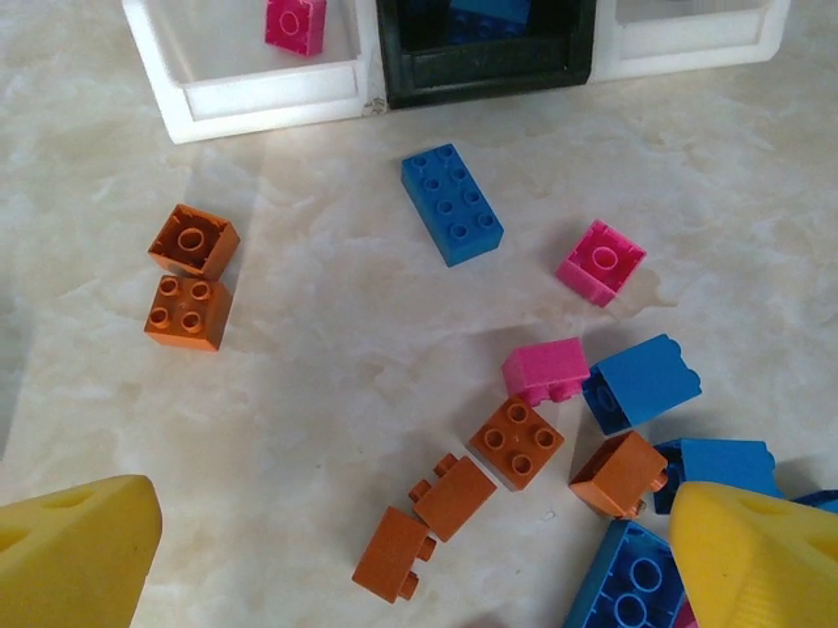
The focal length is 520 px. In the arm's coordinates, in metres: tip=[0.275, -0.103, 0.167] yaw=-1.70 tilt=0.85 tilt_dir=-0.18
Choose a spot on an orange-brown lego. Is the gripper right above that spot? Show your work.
Orange-brown lego: pixel (400, 542)
Spot straight below the gripper: (396, 521)
Gap right in the picture ≈ 0.002 m
Gap up in the picture ≈ -0.008 m
Picture right, in the arm's axes = (cos(yaw), sin(yaw)) = (cos(-1.70), sin(-1.70)) = (-0.129, -0.992)
Picture up, in the arm's axes = (-sin(yaw), cos(yaw)) = (0.992, -0.129)
Move = gap right × picture right + gap up × picture up = 0.002 × (-0.129, -0.992) + (-0.008) × (0.992, -0.129) = (-0.008, -0.001) m
New position = tip + move = (0.275, -0.103) + (-0.008, -0.001) = (0.267, -0.104) m
Distance to move = √((-0.008)² + (-0.001)²) = 0.008 m
Lined up (within 0.02 m)? 0.008 < 0.02, so yes
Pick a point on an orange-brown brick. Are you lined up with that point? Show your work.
Orange-brown brick: pixel (516, 438)
Spot straight below the gripper: (396, 521)
Gap right in the picture ≈ 0.055 m
Gap up in the picture ≈ 0.036 m
Picture right, in the arm's axes = (cos(yaw), sin(yaw)) = (cos(-1.70), sin(-1.70)) = (-0.129, -0.992)
Picture up, in the arm's axes = (-sin(yaw), cos(yaw)) = (0.992, -0.129)
Move = gap right × picture right + gap up × picture up = 0.055 × (-0.129, -0.992) + 0.036 × (0.992, -0.129) = (0.029, -0.059) m
New position = tip + move = (0.275, -0.103) + (0.029, -0.059) = (0.304, -0.162) m
Distance to move = √(0.029² + (-0.059)²) = 0.066 m
Lined up (within 0.02 m)? 0.066 ≥ 0.02, so no
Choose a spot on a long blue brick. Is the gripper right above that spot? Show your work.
Long blue brick: pixel (458, 216)
Spot straight below the gripper: (396, 521)
Gap right in the picture ≈ 0.032 m
Gap up in the picture ≈ 0.153 m
Picture right, in the arm's axes = (cos(yaw), sin(yaw)) = (cos(-1.70), sin(-1.70)) = (-0.129, -0.992)
Picture up, in the arm's axes = (-sin(yaw), cos(yaw)) = (0.992, -0.129)
Move = gap right × picture right + gap up × picture up = 0.032 × (-0.129, -0.992) + 0.153 × (0.992, -0.129) = (0.148, -0.051) m
New position = tip + move = (0.275, -0.103) + (0.148, -0.051) = (0.423, -0.154) m
Distance to move = √(0.148² + (-0.051)²) = 0.157 m
Lined up (within 0.02 m)? 0.157 ≥ 0.02, so no
